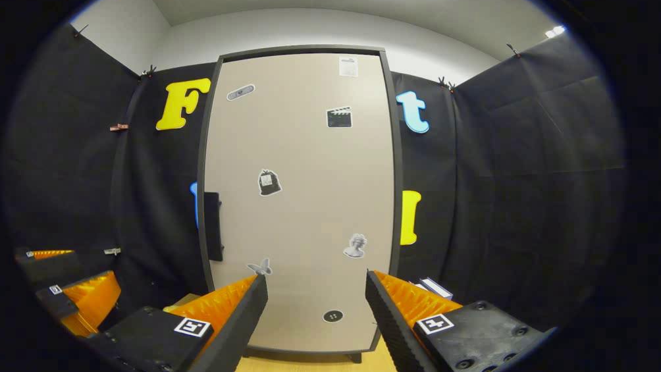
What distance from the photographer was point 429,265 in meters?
1.024

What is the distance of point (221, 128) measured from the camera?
0.383 meters

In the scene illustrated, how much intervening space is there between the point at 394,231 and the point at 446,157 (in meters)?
0.852

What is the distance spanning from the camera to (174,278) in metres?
0.697

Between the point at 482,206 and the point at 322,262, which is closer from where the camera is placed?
the point at 322,262

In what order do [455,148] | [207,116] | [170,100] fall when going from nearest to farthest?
1. [207,116]
2. [170,100]
3. [455,148]

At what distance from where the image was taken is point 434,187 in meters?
1.024

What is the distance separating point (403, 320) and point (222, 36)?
153.5 centimetres

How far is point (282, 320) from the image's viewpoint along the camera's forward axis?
0.396 meters

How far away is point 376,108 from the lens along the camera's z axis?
1.329 feet

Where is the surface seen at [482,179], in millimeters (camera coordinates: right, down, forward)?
(741, -29, 829)

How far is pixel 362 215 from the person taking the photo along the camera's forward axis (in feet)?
1.326

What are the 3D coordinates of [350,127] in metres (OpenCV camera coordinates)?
(0.041, -0.131, 0.402)

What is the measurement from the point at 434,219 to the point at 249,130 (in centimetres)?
101.6

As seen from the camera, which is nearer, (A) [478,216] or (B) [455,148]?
(A) [478,216]

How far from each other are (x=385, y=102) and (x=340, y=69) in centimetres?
13.1

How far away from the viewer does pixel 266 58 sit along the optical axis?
0.390 m

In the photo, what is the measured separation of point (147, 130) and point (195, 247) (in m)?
0.672

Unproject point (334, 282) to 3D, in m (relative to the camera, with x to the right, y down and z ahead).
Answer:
(0.013, 0.231, 0.404)

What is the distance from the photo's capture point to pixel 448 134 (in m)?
1.036

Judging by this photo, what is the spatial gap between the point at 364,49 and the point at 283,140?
12.46 inches

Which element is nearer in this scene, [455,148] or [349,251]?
[349,251]

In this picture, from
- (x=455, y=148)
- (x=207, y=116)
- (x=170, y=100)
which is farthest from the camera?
(x=455, y=148)
